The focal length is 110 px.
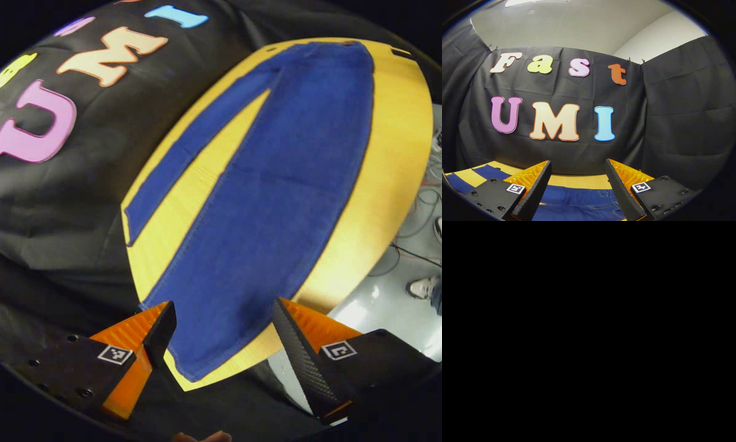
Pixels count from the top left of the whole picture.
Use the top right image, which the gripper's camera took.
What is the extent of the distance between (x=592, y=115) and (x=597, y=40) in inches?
83.06

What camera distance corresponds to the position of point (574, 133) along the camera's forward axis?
0.794 metres

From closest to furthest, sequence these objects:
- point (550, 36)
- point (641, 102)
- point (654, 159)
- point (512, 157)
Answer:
point (512, 157) < point (654, 159) < point (641, 102) < point (550, 36)

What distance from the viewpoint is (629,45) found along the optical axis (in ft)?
5.627

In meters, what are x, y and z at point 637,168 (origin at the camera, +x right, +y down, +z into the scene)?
(0.501, 0.648, 0.850)

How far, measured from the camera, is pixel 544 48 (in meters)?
0.919

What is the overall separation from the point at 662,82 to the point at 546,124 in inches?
45.46

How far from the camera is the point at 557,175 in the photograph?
67.1 cm

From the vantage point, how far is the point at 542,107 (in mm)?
780

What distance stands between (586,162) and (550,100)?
2.056ft

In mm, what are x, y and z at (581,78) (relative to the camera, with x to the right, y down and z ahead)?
(-62, -323, 921)

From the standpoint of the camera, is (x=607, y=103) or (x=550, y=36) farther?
(x=550, y=36)

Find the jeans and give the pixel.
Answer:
(579, 205)

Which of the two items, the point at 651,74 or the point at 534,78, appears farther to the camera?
the point at 651,74

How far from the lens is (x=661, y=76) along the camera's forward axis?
2.897 feet

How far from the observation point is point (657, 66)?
938 mm

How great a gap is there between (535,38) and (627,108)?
8.209 ft

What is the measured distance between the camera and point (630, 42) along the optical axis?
1.714 metres
